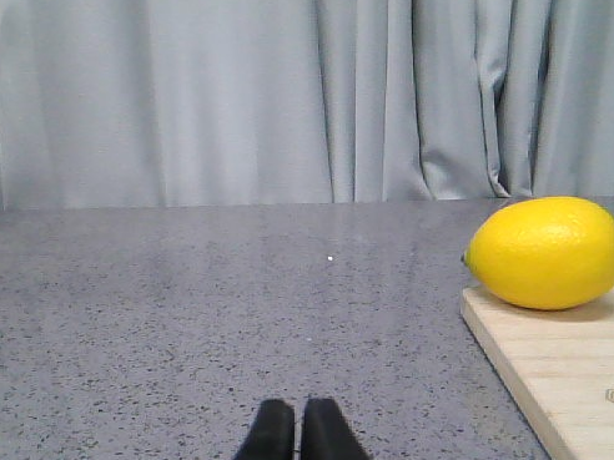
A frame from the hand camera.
Let's figure out how wide the lemon @ [545, 252] is. Give it in inches. Roughly is fine. Use a full sentence.
The width across the lemon @ [545, 252] works out to 3 inches.
